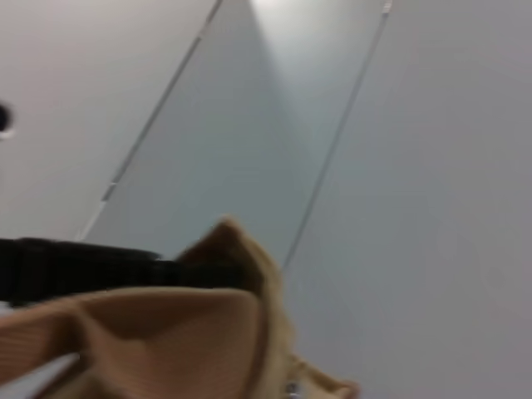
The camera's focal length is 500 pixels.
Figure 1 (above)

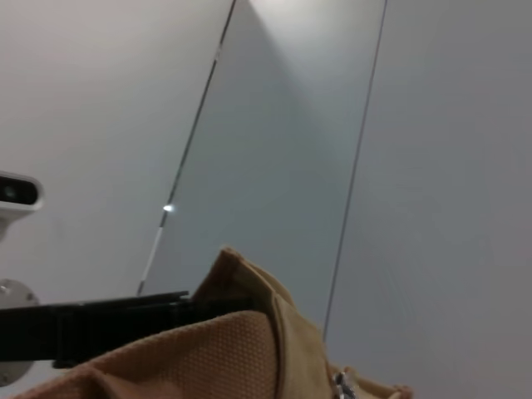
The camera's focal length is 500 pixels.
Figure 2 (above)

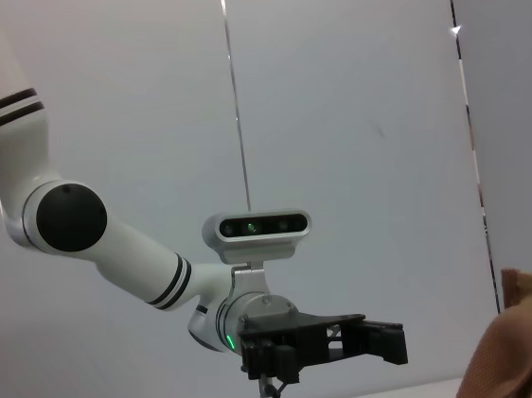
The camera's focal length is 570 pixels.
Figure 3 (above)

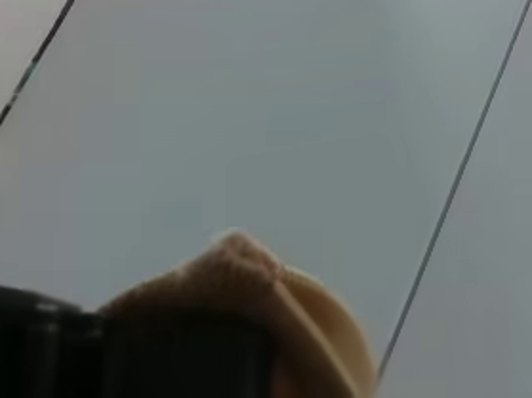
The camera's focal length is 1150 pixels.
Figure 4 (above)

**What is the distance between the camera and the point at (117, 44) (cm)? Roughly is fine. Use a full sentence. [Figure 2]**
The estimated depth of the point at (117, 44) from the camera is 90 cm.

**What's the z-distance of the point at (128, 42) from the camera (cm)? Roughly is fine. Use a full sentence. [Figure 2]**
The camera's distance to the point at (128, 42) comes out to 92 cm.

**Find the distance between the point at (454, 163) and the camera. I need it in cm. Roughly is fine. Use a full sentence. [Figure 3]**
The distance between the lens and the point at (454, 163) is 101 cm.

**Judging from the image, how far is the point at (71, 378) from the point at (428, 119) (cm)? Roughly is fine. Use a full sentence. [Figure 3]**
The distance separating the point at (71, 378) and the point at (428, 119) is roughly 72 cm.

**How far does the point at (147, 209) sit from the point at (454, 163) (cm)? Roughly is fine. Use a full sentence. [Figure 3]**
Taking depth into account, the point at (454, 163) and the point at (147, 209) are 53 cm apart.

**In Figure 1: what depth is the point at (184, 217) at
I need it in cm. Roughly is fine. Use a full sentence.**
Along the camera's viewing axis, the point at (184, 217) is 77 cm out.

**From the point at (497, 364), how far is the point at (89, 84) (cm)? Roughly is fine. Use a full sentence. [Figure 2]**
Taking depth into account, the point at (497, 364) and the point at (89, 84) are 73 cm apart.

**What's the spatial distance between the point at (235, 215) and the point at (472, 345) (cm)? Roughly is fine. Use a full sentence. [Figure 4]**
The point at (235, 215) and the point at (472, 345) are 20 cm apart.

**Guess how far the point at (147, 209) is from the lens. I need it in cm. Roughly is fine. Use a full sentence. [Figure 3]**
The estimated depth of the point at (147, 209) from the camera is 90 cm.

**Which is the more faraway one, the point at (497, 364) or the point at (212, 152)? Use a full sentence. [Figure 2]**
Of the two, the point at (497, 364) and the point at (212, 152), the farther is the point at (212, 152).

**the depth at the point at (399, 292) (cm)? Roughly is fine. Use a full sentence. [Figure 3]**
The camera's distance to the point at (399, 292) comes out to 98 cm.

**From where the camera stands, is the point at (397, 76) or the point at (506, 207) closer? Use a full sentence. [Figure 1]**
When the point at (397, 76) and the point at (506, 207) are compared by distance to the camera, the closer is the point at (506, 207).

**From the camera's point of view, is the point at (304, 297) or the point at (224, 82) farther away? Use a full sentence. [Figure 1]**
From the camera's viewpoint, the farther of the point at (224, 82) and the point at (304, 297) is the point at (224, 82).

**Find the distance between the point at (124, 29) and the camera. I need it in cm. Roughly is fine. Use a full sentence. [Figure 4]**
From the lens, the point at (124, 29) is about 90 cm away.

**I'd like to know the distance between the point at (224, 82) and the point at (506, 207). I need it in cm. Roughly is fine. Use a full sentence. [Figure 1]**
The distance of the point at (224, 82) from the point at (506, 207) is about 54 cm.

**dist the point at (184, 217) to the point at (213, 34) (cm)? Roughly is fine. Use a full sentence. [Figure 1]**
Taking depth into account, the point at (184, 217) and the point at (213, 34) are 44 cm apart.

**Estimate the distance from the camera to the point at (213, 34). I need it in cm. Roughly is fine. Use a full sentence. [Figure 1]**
The point at (213, 34) is at a depth of 101 cm.

